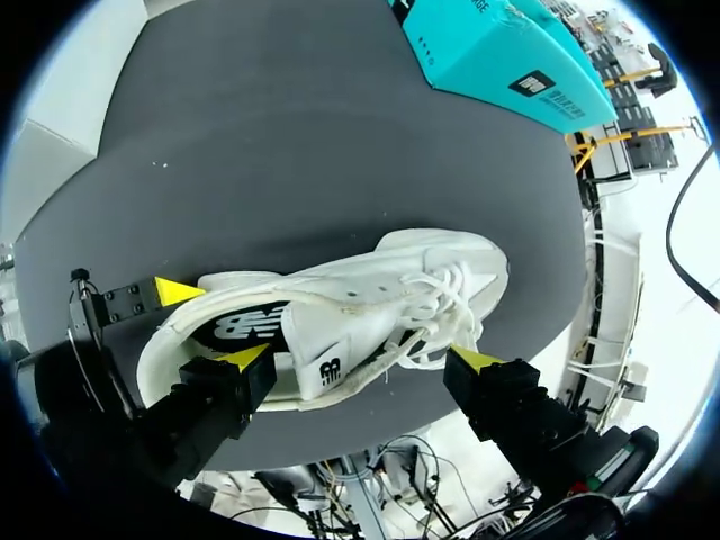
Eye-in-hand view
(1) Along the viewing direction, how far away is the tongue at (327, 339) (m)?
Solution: About 0.103 m from the camera.
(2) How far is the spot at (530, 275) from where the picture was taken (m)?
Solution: Its depth is about 0.279 m.
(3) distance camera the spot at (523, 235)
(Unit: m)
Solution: It's about 0.270 m away.
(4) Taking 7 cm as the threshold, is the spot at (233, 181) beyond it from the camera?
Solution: yes
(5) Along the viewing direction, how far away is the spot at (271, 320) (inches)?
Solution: The depth is 5.9 in.
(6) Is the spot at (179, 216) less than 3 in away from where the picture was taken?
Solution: no
